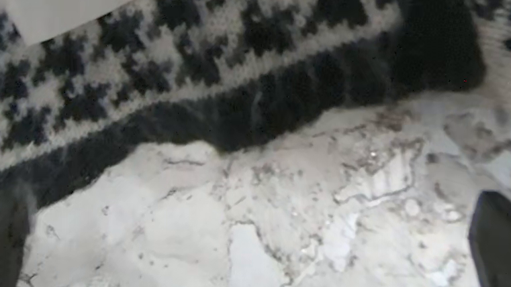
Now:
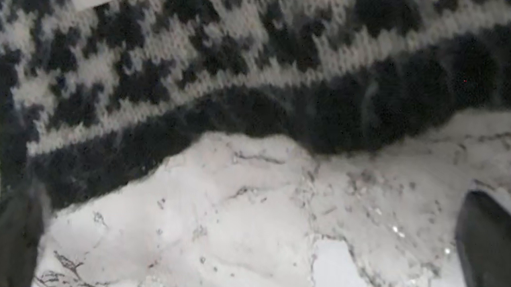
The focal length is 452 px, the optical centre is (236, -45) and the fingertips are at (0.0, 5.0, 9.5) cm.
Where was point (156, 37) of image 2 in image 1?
[94, 65]
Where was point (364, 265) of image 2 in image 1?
[268, 243]
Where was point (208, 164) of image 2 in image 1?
[144, 172]
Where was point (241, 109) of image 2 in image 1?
[166, 121]
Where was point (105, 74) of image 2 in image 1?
[52, 99]
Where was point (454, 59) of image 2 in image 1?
[315, 70]
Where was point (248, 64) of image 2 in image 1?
[169, 83]
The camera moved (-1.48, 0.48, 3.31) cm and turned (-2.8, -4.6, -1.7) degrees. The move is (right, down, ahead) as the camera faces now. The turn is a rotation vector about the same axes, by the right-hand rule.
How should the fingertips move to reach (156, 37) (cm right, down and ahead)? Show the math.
In image 1: (94, 65)
Lens distortion: small
Corrected for the turn = (94, 65) rotated by (2.8, 4.6, 1.7) degrees = (131, 36)
Shift in x = 131 − 156 = -25 px
Pixels from centre = 131 − 236 = -105 px
Depth = (focal length × move right − pixels from centre × move ahead) ÷ shift = (452 × (-1.48) − (-105) × 3.31) ÷ (-25) = (-668.96 − (-347.55)) ÷ (-25) = -321.41 ÷ (-25) = 12.9 cm
Right of the camera = (x − centre x) × depth ÷ focal length = (156 − 236) × 12.9 ÷ 452 = -2.3 cm
Down from the camera = (y − centre y) × depth ÷ focal length = (37 − (-45)) × 12.9 ÷ 452 = 2.3 cm
Offset = (right, down, depth) − fingertips = (-2.3, 2.3, 12.9) − (0.0, 5.0, 9.5) = (-2.3, -2.7, 3.4) cm
Between the fingers? no
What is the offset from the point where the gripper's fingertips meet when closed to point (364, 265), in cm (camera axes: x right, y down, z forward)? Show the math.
In image 1: (268, 243)
Lens distortion: small
Corrected for the turn = (268, 243) rotated by (2.8, 4.6, 1.7) degrees = (295, 216)
Shift in x = 295 − 364 = -69 px
Pixels from centre = 295 − 236 = 59 px
Depth = (focal length × move right − pixels from centre × move ahead) ÷ shift = (452 × (-1.48) − 59 × 3.31) ÷ (-69) = (-668.96 − 195.29) ÷ (-69) = -864.25 ÷ (-69) = 12.5 cm
Right of the camera ≈ 3.5 cm
Down from the camera ≈ 8.1 cm
Offset = (right, down, depth) − fingertips = (3.5, 8.1, 12.5) − (0.0, 5.0, 9.5) = (3.5, 3.1, 3.0) cm
Between the fingers? no
